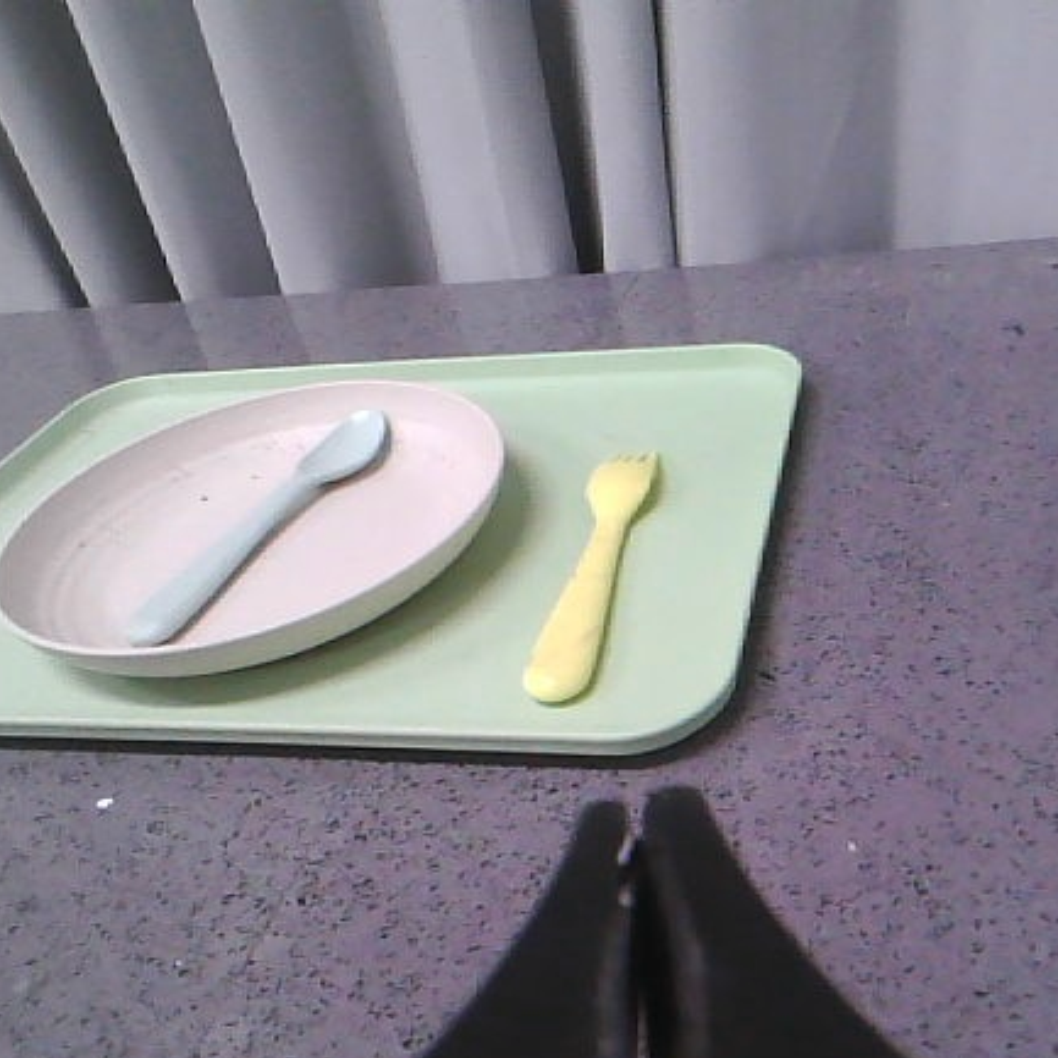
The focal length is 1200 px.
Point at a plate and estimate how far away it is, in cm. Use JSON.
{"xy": [96, 548], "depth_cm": 49.3}
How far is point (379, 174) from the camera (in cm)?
73.9
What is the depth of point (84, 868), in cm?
35.6
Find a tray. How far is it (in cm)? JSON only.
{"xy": [423, 678], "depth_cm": 40.2}
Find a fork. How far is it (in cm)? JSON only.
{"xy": [565, 658], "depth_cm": 38.9}
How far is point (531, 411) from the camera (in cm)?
55.4
